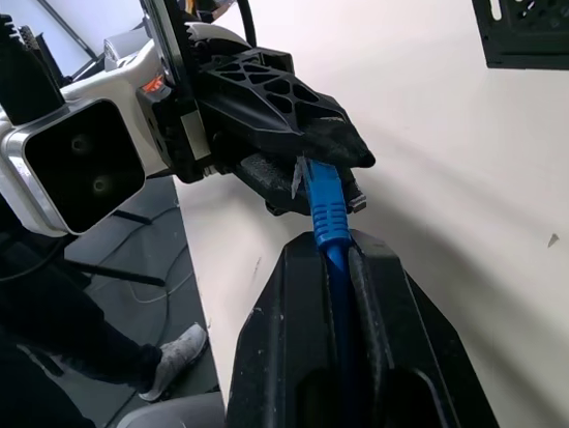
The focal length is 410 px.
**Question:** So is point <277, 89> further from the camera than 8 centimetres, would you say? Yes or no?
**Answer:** Yes.

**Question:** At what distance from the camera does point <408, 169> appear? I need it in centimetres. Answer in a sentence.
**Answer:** The distance between the lens and point <408, 169> is 22.4 centimetres.

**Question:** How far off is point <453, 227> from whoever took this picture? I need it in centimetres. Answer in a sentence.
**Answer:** The range from the camera to point <453, 227> is 18.7 centimetres.

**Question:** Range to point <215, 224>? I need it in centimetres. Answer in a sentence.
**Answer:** Judging by eye, point <215, 224> is 28.7 centimetres from the camera.

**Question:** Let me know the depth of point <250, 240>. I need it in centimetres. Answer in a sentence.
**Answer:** The range from the camera to point <250, 240> is 25.6 centimetres.

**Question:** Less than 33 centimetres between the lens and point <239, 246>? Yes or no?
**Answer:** Yes.

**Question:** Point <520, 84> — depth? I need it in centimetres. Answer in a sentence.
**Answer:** The distance from the camera to point <520, 84> is 22.4 centimetres.

